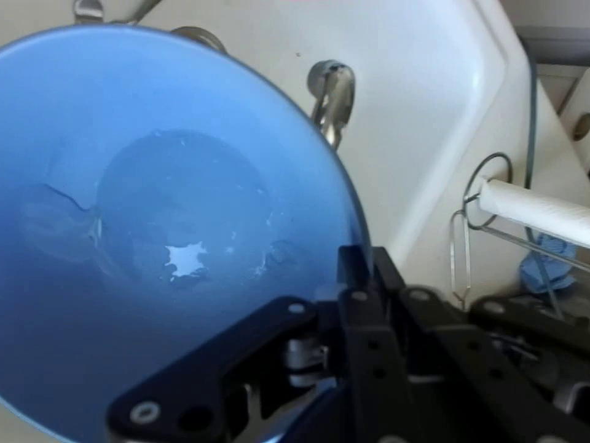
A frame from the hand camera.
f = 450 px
the spot at (239,188) distance to camera (m): 0.20
depth reading for the spot at (461,279) (m): 0.82
nearer to lens (the spot at (412,108) / the spot at (91,206)): spot at (91,206)
proximity winner the spot at (553,142) vs the spot at (199,192): spot at (199,192)
